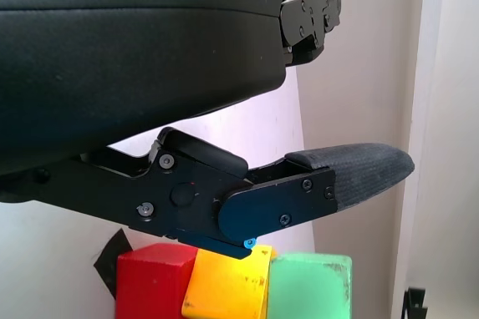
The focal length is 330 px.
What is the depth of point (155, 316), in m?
0.191
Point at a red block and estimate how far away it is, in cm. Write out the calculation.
Pixel: (155, 272)
Edge pixels: (117, 293), (185, 293)
Apparent size = 185 - 117 = 68 px
Physical size ~ 4.2 cm
Depth = focal length * physical size / apparent size = 330 * 4.2 / 68 = 20.4 cm
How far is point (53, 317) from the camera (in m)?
0.157
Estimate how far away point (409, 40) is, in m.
0.553
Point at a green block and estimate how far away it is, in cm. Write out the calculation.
Pixel: (309, 296)
Edge pixels: (269, 299), (350, 304)
Apparent size = sqrt((350 - 269)**2 + (304 - 299)**2) = 81 px
Physical size ~ 4.7 cm
Depth = focal length * physical size / apparent size = 330 * 4.7 / 81 = 19.1 cm
